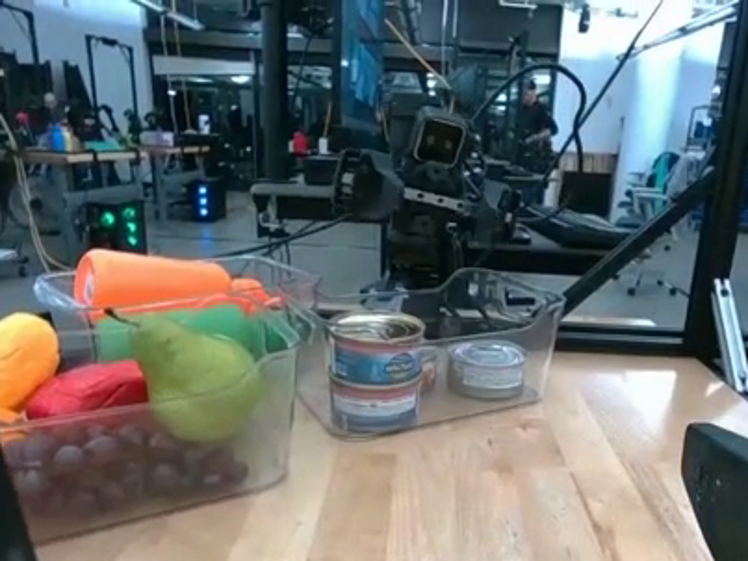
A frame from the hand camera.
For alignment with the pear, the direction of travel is left.
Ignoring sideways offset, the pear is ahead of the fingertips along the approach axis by 0.265 m.
